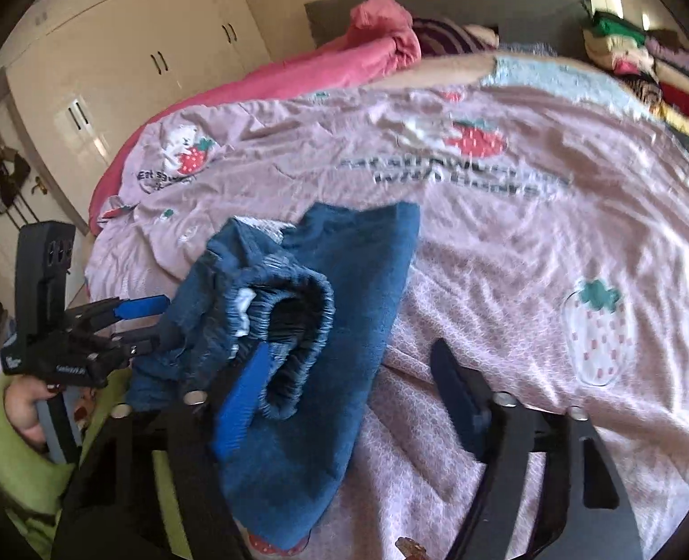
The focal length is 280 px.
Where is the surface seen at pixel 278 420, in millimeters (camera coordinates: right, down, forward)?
(-37, 79, 138)

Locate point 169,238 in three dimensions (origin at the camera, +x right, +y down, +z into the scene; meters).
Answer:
(-0.258, -0.059, 0.345)

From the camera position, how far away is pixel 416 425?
12.0 centimetres

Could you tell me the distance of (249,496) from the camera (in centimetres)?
11.5

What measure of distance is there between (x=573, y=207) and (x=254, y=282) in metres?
0.262

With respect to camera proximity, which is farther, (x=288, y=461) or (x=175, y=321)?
(x=175, y=321)

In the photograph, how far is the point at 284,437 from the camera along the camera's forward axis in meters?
0.134

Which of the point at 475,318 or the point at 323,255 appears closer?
the point at 475,318

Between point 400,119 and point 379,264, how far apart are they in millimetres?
312

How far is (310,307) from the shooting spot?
0.469 ft

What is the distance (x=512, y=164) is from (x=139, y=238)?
0.552m

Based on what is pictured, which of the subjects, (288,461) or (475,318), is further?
(475,318)

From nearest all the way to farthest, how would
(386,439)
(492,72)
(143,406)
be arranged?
(386,439) < (143,406) < (492,72)

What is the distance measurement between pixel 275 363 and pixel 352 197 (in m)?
0.186

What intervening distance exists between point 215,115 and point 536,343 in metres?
0.695

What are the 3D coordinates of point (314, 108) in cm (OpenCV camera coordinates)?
(-6.6, -36.3, 50.6)

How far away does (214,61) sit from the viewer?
1.691 meters

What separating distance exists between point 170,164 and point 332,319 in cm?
57.6

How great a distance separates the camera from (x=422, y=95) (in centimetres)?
43.2

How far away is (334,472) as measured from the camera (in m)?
0.114

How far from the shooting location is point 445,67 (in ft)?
2.339

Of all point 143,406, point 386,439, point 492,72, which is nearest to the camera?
point 386,439

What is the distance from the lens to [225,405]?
0.070m
